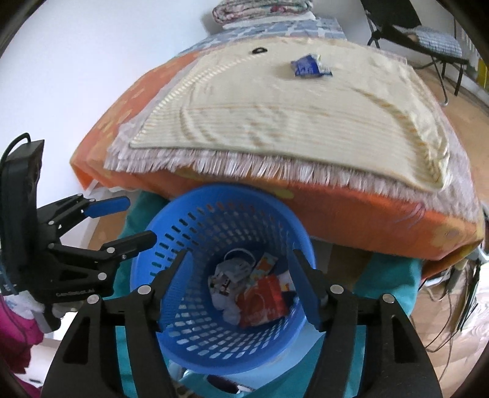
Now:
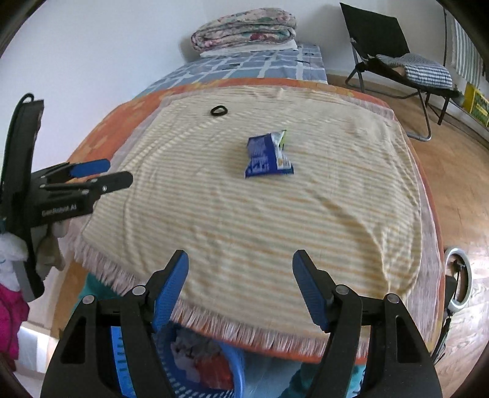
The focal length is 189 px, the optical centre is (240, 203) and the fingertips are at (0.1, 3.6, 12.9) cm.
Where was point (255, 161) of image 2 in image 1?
[301, 66]
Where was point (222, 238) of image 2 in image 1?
[285, 108]
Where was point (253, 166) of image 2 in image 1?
[300, 70]
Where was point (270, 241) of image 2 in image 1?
[325, 108]
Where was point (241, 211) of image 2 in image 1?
[297, 93]
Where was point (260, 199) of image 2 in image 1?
[310, 88]
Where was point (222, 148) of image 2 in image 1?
[269, 67]
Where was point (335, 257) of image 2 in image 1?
[379, 121]
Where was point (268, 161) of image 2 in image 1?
[311, 66]
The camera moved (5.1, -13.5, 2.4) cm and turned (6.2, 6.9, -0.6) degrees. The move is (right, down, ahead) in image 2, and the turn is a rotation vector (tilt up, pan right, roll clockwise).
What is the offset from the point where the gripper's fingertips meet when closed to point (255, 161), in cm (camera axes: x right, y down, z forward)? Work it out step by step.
In image 1: (301, 66)
Lens distortion: too large to triangulate
Estimated depth ≈ 24.3 cm
Right of the camera = (x - centre x) · depth / focal length = (255 - 240) · 24.3 / 189 = 1.9 cm
Down from the camera = (y - centre y) · depth / focal length = (161 - 203) · 24.3 / 189 = -5.4 cm
From the fingertips = (right, down, depth) - fingertips = (1.9, -5.4, 24.3) - (0.1, 3.6, 12.9) = (1.8, -9.0, 11.4) cm
Between the fingers? no
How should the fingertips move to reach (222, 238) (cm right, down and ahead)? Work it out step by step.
In image 1: (285, 108)
Lens distortion: too large to triangulate
Estimated depth ≈ 20.7 cm
Right of the camera = (x - centre x) · depth / focal length = (222 - 240) · 20.7 / 189 = -2.0 cm
Down from the camera = (y - centre y) · depth / focal length = (238 - 203) · 20.7 / 189 = 3.8 cm
From the fingertips = (right, down, depth) - fingertips = (-2.0, 3.8, 20.7) - (0.1, 3.6, 12.9) = (-2.1, 0.2, 7.8) cm
Between the fingers? no
